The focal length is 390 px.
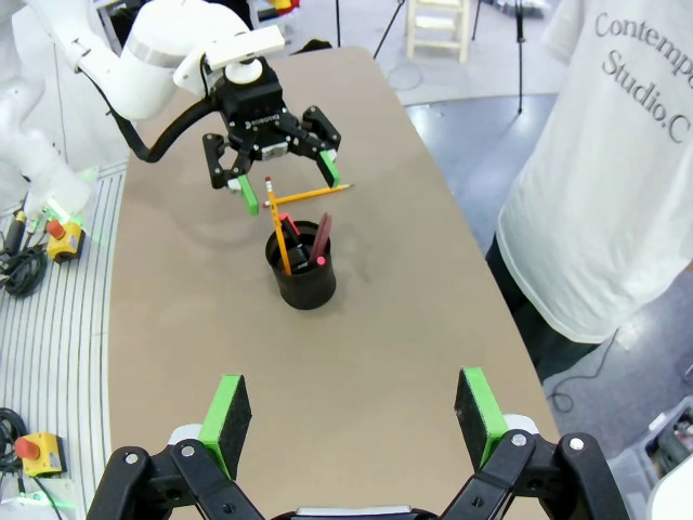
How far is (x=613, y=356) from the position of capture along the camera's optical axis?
135.9 cm

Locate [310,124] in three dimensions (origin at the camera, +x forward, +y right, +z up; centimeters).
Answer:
(43.5, -4.3, 17.0)

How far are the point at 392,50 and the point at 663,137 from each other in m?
2.764

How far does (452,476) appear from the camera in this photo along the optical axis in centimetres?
42.3

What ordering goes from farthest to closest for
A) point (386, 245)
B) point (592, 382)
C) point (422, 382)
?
point (592, 382) > point (386, 245) > point (422, 382)

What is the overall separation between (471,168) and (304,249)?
168.2cm

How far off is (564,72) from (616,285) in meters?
2.883

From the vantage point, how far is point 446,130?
2.117m

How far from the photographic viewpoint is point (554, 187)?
0.516 metres

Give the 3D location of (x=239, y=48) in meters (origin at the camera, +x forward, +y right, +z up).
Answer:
(0.337, -0.106, 0.220)

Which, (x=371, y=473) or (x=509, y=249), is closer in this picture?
(x=371, y=473)

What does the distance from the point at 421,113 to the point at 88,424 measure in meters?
2.240

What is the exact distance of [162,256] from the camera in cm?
60.9

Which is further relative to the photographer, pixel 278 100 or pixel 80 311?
pixel 80 311

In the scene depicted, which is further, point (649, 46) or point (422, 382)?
point (422, 382)

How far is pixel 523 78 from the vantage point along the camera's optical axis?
2.410m

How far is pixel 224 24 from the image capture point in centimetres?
39.3

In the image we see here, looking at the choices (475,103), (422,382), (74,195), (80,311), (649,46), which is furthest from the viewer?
(475,103)

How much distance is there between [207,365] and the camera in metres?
0.511

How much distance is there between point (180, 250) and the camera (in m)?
0.612

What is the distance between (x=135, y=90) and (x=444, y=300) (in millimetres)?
514

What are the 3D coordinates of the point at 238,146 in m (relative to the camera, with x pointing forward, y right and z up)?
(0.407, -0.119, 0.136)

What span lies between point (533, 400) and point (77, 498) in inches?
30.90
